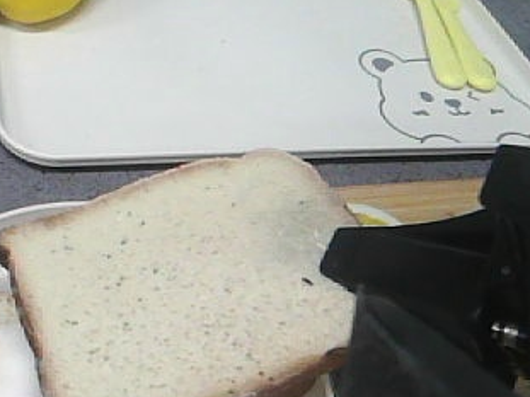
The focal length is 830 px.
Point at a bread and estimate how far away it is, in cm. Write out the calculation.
Pixel: (181, 312)
Opposite edges: (40, 366), (319, 262)
Size in the image = √((319 - 40)² + (366 - 262)²) = 298 px
Actual size ≈ 11.3 cm
Distance from the camera = focal length × actual size / size in the image = 830 × 11.3 / 298 = 31.5 cm
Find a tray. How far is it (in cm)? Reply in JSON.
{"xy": [249, 34], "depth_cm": 57.4}
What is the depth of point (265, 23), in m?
0.588
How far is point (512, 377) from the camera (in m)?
0.286
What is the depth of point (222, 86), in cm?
52.9
